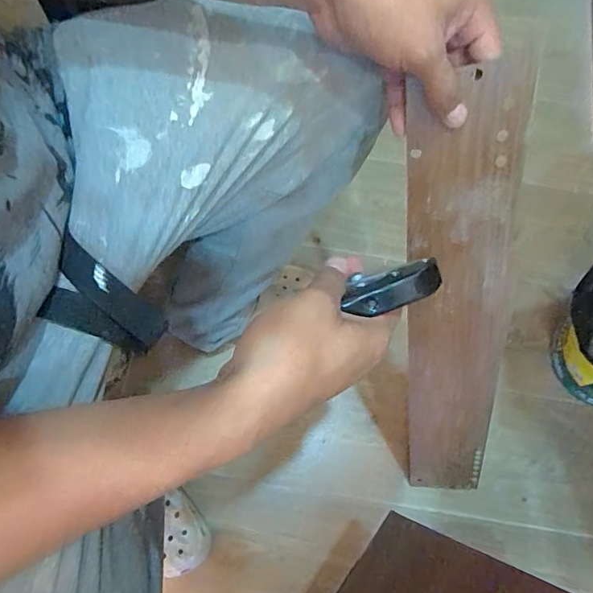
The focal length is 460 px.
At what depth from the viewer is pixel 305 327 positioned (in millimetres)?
254

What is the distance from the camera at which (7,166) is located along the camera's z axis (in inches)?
11.41

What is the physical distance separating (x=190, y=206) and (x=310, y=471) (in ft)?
1.634

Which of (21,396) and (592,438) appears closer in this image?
(21,396)

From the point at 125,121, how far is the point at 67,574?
0.319 m

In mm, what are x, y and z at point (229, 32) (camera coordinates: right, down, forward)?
(-54, -209, 380)

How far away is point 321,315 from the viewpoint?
263mm

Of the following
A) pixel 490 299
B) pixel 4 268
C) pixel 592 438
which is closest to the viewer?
pixel 4 268

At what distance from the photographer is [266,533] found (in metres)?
0.672

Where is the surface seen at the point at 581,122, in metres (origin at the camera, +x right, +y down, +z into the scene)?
(0.571, -0.346, 0.975)

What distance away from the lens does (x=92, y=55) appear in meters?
0.378

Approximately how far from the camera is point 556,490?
739mm

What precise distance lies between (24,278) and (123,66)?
19.0cm

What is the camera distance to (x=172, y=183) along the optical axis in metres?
0.364

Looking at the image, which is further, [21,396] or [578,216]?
[578,216]

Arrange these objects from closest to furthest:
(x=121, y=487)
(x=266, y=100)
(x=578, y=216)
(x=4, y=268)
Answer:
(x=121, y=487) < (x=4, y=268) < (x=266, y=100) < (x=578, y=216)

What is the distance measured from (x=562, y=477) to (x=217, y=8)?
31.76 inches

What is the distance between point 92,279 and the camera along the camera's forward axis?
1.093 feet

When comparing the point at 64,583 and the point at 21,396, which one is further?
the point at 21,396

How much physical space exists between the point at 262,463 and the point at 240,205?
0.430 metres

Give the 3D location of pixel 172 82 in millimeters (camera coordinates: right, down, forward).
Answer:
(-98, -167, 373)

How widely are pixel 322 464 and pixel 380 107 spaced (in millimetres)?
531

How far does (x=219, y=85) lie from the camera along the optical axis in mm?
375
